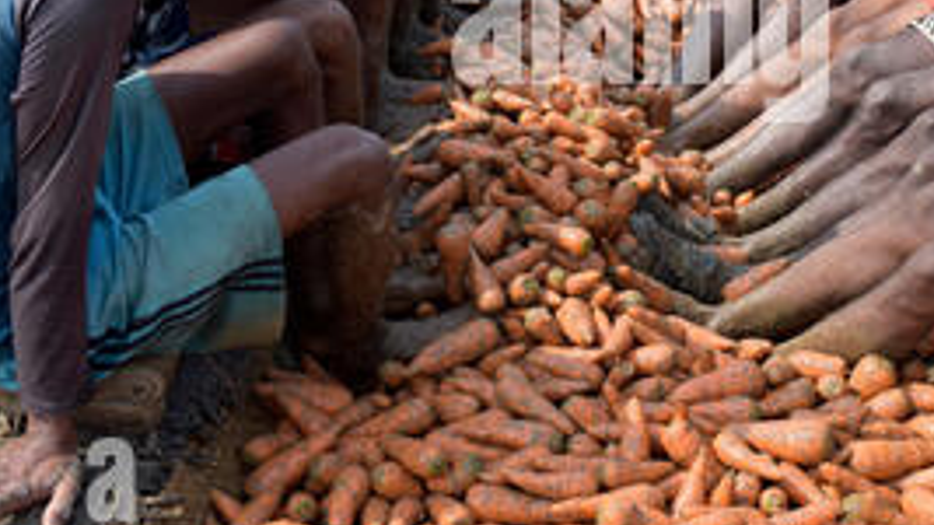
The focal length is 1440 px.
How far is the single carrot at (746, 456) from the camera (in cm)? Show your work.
Endpoints: (716, 434), (778, 480)
Real size ≈ 13.6 cm
Size in the image = √((778 − 716)² + (480 − 434)²) = 77 px
Distance = focal length × real size / size in the image = 1440 × 13.6 / 77 = 254.3 cm
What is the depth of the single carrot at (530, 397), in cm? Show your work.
Endpoints: (501, 365), (570, 434)
Real size ≈ 18.1 cm
Size in the image = √((570 − 501)² + (434 − 365)²) = 98 px
Distance = focal length × real size / size in the image = 1440 × 18.1 / 98 = 266.0 cm
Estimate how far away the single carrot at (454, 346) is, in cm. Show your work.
Endpoints: (411, 372), (497, 325)
Real size ≈ 18.9 cm
Size in the image = √((497 − 411)² + (372 − 325)²) = 98 px
Distance = focal length × real size / size in the image = 1440 × 18.9 / 98 = 277.7 cm
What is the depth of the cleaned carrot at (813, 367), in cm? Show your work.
Endpoints: (786, 361), (847, 369)
Real size ≈ 11.8 cm
Size in the image = √((847 − 786)² + (369 − 361)²) = 62 px
Distance = focal length × real size / size in the image = 1440 × 11.8 / 62 = 274.1 cm
